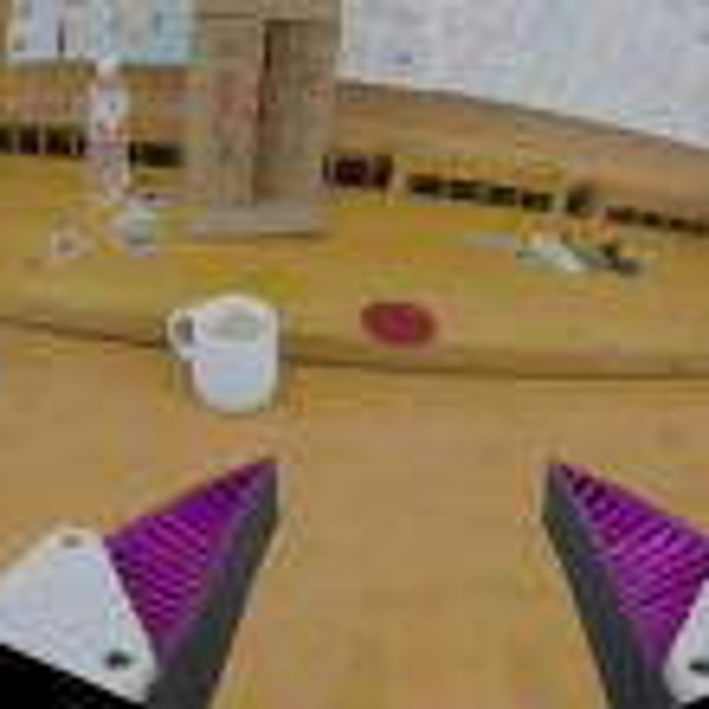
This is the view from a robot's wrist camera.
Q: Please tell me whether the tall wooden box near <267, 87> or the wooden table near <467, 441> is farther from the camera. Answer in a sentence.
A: Of the two, the tall wooden box near <267, 87> and the wooden table near <467, 441>, the farther is the tall wooden box.
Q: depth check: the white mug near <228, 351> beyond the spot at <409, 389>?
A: No.
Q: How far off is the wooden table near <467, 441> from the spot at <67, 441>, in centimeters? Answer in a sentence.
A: The vector from the spot at <67, 441> to the wooden table near <467, 441> has a length of 42.1 cm.
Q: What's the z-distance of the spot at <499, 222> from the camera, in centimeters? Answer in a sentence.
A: The spot at <499, 222> has a depth from the camera of 97.2 cm.
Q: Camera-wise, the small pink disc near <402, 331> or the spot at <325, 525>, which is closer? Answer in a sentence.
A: Looking at the small pink disc near <402, 331> and the spot at <325, 525>, the camera sits closer to the spot at <325, 525>.
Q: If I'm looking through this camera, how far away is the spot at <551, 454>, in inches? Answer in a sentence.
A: In this image, the depth of the spot at <551, 454> is roughly 23.6 in.
